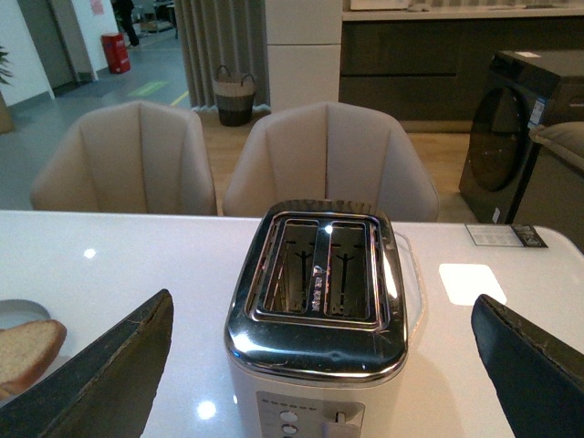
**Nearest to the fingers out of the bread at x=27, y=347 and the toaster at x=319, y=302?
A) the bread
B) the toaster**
B) the toaster

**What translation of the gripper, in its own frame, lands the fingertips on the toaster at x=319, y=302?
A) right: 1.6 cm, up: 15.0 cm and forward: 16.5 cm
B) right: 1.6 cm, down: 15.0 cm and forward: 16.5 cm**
B) right: 1.6 cm, down: 15.0 cm and forward: 16.5 cm

